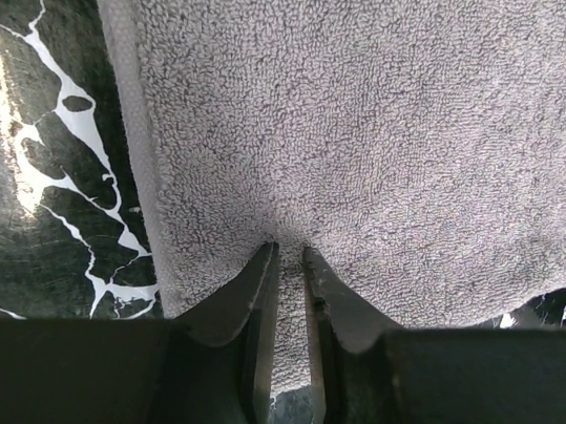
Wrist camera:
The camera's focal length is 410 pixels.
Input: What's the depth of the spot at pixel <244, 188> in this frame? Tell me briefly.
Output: About 0.135 m.
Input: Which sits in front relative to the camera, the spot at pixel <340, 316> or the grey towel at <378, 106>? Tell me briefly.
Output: Should be the spot at pixel <340, 316>.
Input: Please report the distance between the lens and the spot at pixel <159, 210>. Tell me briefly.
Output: I'd estimate 0.133 m.
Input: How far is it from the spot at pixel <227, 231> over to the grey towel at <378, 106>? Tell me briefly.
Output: Straight line: 0.067 m.
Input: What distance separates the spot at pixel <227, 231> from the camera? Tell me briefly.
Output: Maybe 0.139 m.
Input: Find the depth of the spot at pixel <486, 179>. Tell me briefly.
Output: Estimated at 0.168 m.
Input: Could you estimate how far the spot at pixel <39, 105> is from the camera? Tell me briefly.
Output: The depth is 0.116 m.
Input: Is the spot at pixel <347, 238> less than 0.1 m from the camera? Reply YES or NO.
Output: NO.
